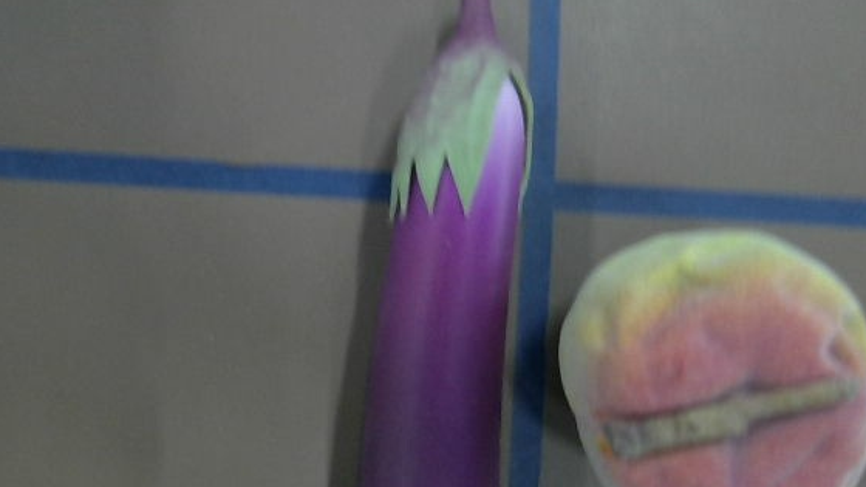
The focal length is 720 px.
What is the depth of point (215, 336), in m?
0.224
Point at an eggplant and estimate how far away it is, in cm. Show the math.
Location: (446, 396)
Edges: (378, 326), (508, 330)
Size in the image = √((508 - 378)² + (330 - 326)²) = 130 px
True size ≈ 3.7 cm
Depth = focal length · true size / size in the image = 720 · 3.7 / 130 = 20.5 cm
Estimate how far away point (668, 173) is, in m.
0.231
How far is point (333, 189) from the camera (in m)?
0.227
